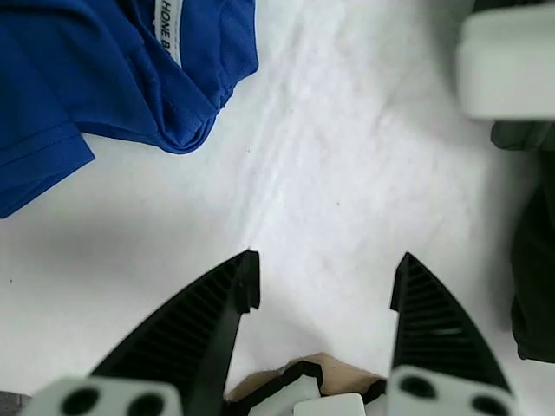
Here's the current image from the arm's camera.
closer to camera (the spot at (9,221) vs the blue shirt @ (87,78)) = blue shirt @ (87,78)
the spot at (345,204) distance from lens (centimeters) = 20.6
range to the spot at (121,385) (centimeters) = 7.4
the spot at (536,239) camera range (centimeters) = 20.2
the blue shirt @ (87,78) to the spot at (345,204) dist (centimeters) = 13.1
real distance the spot at (536,239) to the spot at (244,395) (centimeters) = 20.0
nearest pick (the spot at (317,23), the spot at (244,395)) = spot at (317,23)
